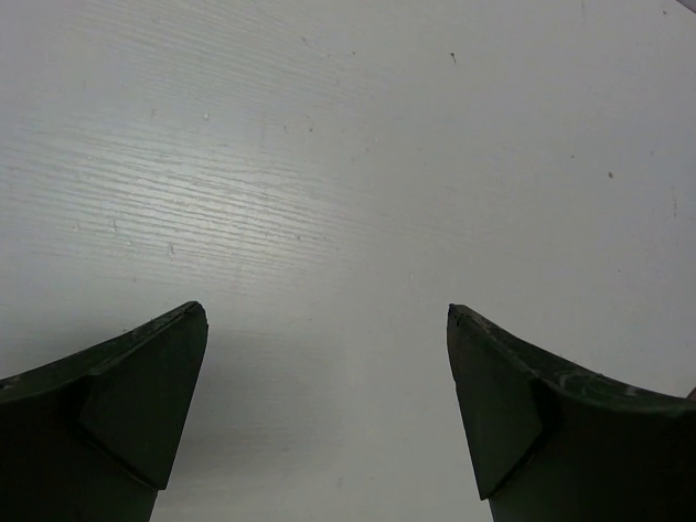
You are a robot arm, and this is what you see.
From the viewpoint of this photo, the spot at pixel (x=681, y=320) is 471 millimetres away.
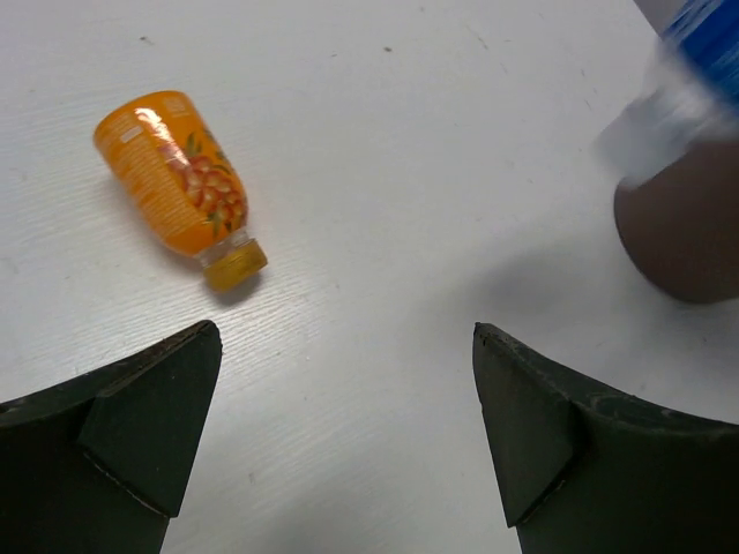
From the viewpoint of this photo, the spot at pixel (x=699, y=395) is 404 millimetres away.
